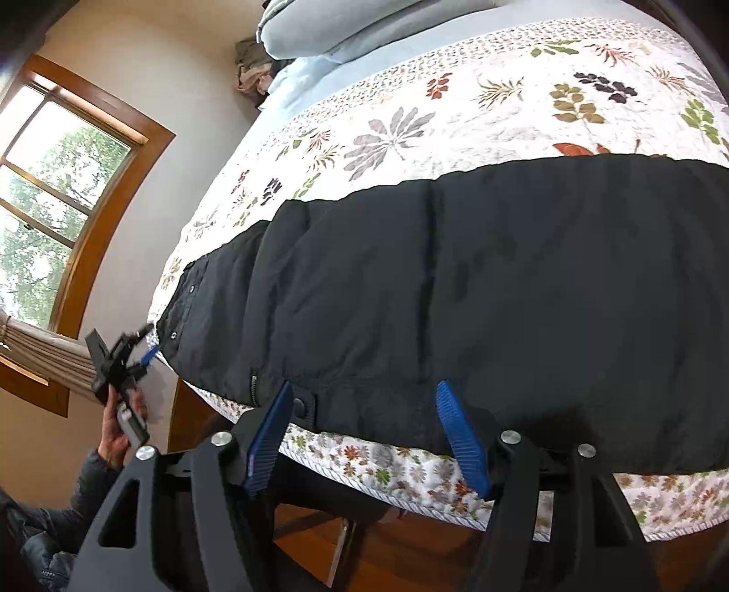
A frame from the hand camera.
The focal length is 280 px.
(1) What is the distance between the spot at pixel 166,393 and the spot at pixel 188,204, measured point to point in inches?
Solution: 42.9 inches
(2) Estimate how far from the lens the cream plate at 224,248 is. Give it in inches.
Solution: Not in this picture
(3) Which is nearest the camera out of the leaf-patterned quilt at 410,122 and the spot at pixel 224,114?
Solution: The leaf-patterned quilt at 410,122
